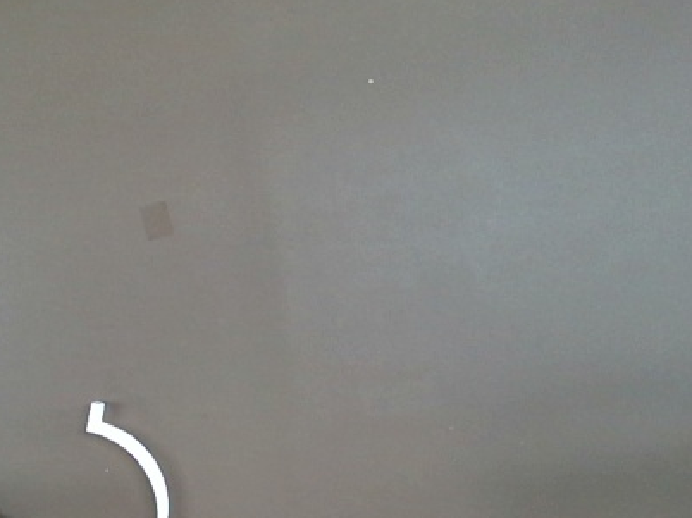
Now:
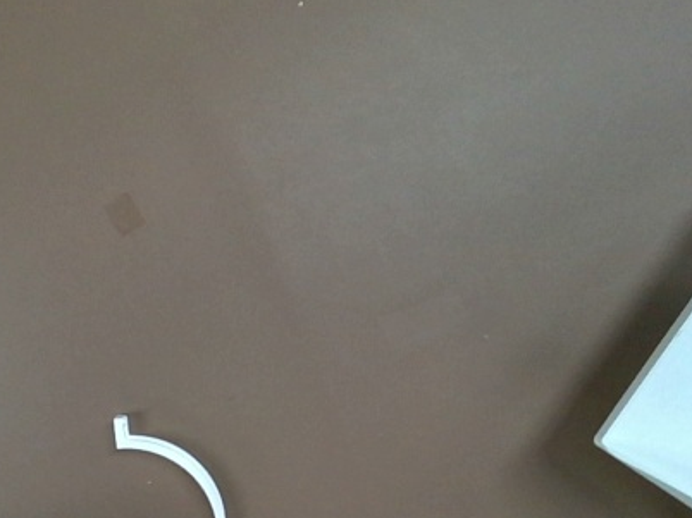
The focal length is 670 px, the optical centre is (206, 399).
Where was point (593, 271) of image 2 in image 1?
[562, 396]
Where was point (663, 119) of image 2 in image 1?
[661, 280]
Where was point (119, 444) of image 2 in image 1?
[89, 427]
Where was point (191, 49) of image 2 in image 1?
[261, 90]
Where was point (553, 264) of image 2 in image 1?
[529, 380]
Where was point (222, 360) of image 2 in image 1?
[206, 378]
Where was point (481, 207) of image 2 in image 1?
[479, 310]
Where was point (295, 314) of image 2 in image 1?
[284, 356]
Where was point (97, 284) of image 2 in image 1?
[113, 276]
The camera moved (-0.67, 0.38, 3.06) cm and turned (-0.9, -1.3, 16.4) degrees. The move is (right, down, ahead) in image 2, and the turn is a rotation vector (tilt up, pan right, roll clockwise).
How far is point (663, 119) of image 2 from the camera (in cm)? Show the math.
In image 1: (661, 280)
Lens distortion: small
Corrected for the turn = (661, 280) rotated by (0.9, 1.3, -16.4) degrees = (630, 139)
Disparity in x = 630 − 663 = -33 px
Pixels from centre = 630 − 206 = 424 px
Depth = (focal length × move right − pixels from centre × move ahead) ÷ disparity = (670 × (-0.67) − 424 × 3.06) ÷ (-33) = (-448.9 − 1297.44) ÷ (-33) = -1746.34 ÷ (-33) = 52.9 cm
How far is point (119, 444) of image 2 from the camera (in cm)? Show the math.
In image 1: (89, 427)
Lens distortion: small
Corrected for the turn = (89, 427) rotated by (0.9, 1.3, -16.4) degrees = (116, 446)
Disparity in x = 116 − 119 = -3 px, too small to triangulate
Depth by eye ≈ 55.8 cm
